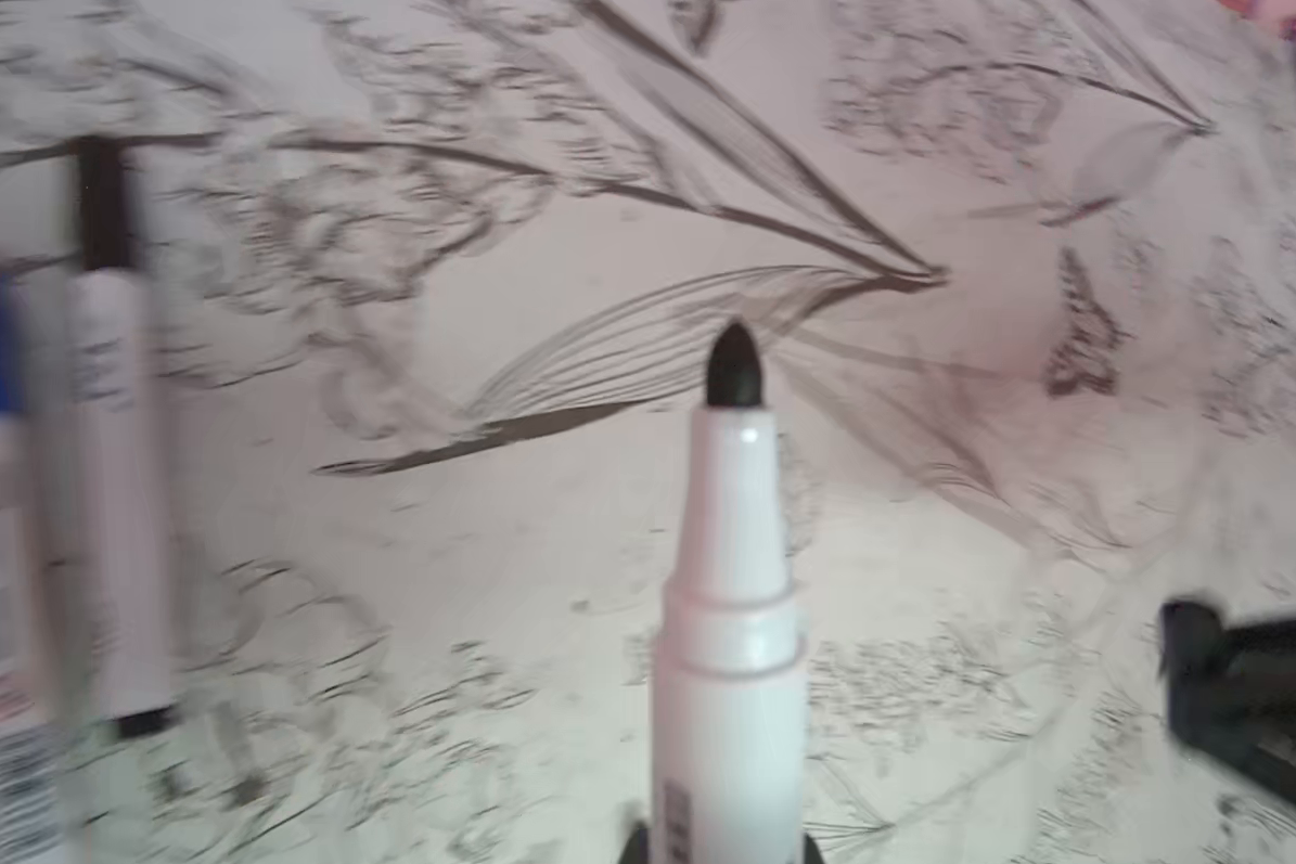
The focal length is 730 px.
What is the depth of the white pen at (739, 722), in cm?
6.0
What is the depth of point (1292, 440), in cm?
47.7
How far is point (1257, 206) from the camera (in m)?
0.527
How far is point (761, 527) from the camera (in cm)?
5.9
